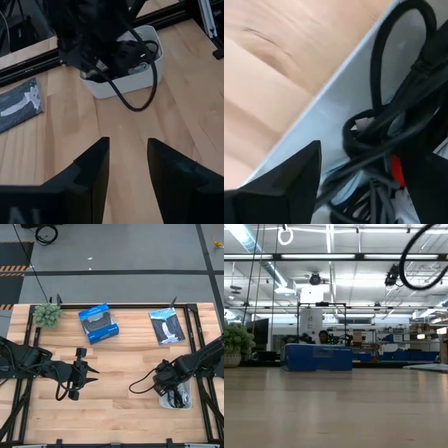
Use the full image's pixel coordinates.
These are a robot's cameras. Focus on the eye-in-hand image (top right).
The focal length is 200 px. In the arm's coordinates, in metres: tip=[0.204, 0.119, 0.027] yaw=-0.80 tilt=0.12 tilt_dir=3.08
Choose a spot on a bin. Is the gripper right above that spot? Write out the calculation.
Bin: pixel (333, 106)
Where the gripper would land: (363, 147)
Error right in the image ≈ -0.022 m
Error up in the image ≈ 0.005 m
Image right, in the arm's axes = (cos(yaw), sin(yaw)) = (cos(-0.80), sin(-0.80)) = (0.697, -0.717)
Image up, in the arm's axes = (-sin(yaw), cos(yaw)) = (0.717, 0.697)
Move = error right × image right + error up × image up = -0.022 × (0.697, -0.717) + 0.005 × (0.717, 0.697) = (-0.012, 0.019) m
New position = tip + move = (0.204, 0.119) + (-0.012, 0.019) = (0.192, 0.138) m
Distance to move = √((-0.012)² + 0.019²) = 0.022 m
Lined up (within 0.02 m)? 0.022 ≥ 0.02, so no
